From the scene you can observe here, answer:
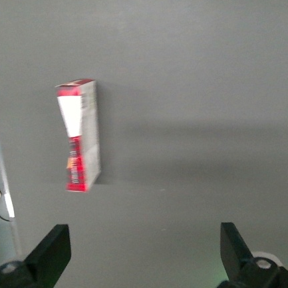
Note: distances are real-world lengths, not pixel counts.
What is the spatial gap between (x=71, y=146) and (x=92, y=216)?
24.8cm

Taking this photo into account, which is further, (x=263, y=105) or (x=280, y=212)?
(x=280, y=212)

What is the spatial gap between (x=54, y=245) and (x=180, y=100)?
45.2 cm

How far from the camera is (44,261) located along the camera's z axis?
0.120 metres

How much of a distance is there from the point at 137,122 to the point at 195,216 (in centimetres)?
27.3

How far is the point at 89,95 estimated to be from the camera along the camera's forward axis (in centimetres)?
52.3

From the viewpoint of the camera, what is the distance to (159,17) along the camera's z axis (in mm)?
496

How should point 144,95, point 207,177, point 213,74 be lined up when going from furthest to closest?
point 207,177 → point 144,95 → point 213,74

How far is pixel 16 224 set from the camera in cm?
70.4

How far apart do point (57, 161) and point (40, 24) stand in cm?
29.6

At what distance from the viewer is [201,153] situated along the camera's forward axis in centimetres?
57.4

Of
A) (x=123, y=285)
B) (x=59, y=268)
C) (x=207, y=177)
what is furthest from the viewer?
(x=123, y=285)

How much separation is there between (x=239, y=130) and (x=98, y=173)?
0.334 metres

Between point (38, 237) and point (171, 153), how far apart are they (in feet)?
1.417

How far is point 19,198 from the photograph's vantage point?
0.675 m

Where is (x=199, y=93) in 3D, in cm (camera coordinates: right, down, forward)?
(11.7, -10.6, 53.1)

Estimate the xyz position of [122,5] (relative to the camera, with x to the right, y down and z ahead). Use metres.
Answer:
(-0.042, -0.267, 0.498)

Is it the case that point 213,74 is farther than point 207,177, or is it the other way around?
point 207,177

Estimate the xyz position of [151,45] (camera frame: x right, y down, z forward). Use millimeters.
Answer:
(15, -196, 514)

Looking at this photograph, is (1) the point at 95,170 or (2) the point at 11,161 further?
(2) the point at 11,161

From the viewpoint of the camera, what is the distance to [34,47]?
546 millimetres

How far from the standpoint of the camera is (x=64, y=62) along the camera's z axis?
1.798ft

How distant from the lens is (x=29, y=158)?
2.077ft
